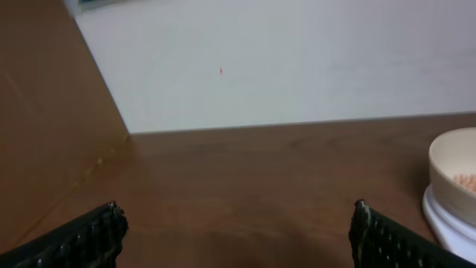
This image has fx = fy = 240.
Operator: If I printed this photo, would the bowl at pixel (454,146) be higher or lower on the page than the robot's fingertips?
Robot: Higher.
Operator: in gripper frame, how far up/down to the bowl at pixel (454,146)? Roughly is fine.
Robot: 4 inches down.
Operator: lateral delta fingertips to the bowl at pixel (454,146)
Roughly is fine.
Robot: 13 inches to the right.
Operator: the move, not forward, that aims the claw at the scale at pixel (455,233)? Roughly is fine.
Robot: 11 inches to the right, 7 inches down.
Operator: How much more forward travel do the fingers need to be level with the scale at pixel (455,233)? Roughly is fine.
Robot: 6 inches.
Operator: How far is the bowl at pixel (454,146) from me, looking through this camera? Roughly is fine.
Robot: 14 inches.
